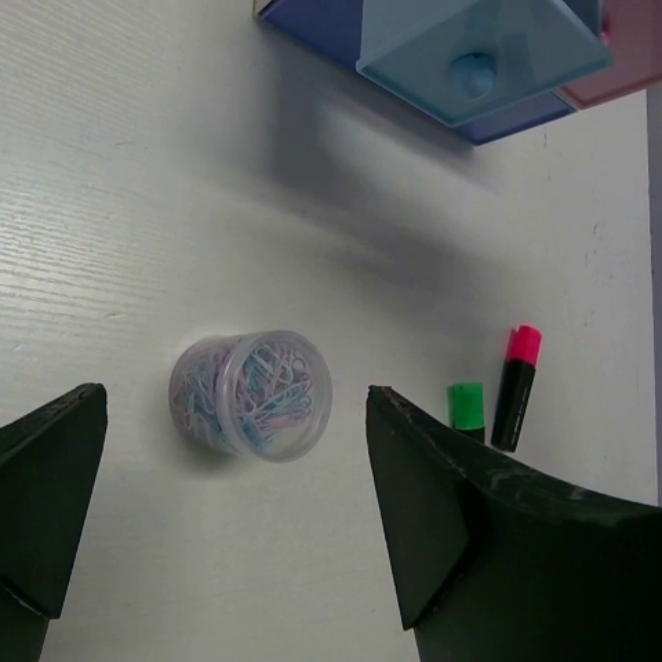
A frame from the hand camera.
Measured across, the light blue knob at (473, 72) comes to 2 cm.
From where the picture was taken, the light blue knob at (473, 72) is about 22 cm away.
